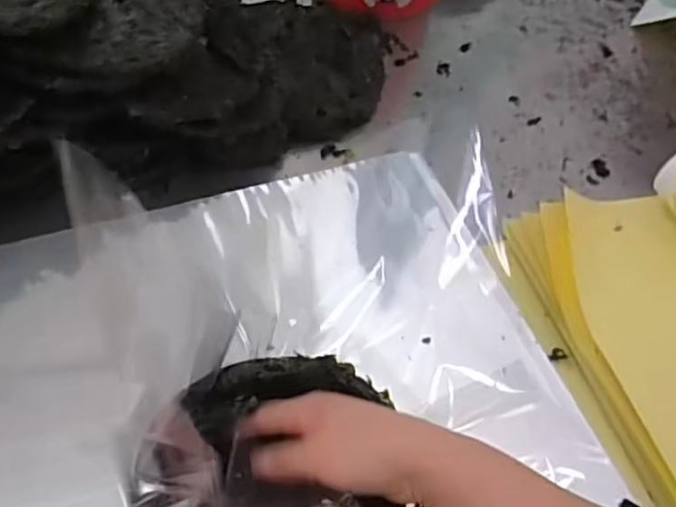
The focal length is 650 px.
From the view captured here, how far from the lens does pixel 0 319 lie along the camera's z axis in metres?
0.51

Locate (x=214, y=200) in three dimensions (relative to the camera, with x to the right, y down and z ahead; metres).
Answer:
(-0.120, -0.050, 0.596)

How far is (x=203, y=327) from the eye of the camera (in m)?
0.56

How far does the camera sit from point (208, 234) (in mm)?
588

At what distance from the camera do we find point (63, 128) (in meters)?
0.53

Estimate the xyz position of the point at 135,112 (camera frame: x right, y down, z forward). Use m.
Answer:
(-0.182, -0.125, 0.551)

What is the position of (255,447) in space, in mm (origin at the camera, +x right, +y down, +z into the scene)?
(-56, 125, 413)

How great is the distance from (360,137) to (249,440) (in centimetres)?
38.1

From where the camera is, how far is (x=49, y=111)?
1.700ft

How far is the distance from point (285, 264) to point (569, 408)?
0.26 meters

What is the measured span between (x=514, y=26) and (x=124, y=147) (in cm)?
52.1

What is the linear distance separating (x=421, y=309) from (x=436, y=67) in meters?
0.40

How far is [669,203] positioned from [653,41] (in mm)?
299

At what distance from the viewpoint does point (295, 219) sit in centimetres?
58.8

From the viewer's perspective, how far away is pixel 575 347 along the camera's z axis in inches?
23.01

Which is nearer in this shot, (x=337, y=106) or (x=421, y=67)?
(x=337, y=106)

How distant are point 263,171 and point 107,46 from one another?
0.654 ft

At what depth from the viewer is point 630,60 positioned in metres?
0.85

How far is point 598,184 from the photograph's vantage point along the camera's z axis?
2.364 feet
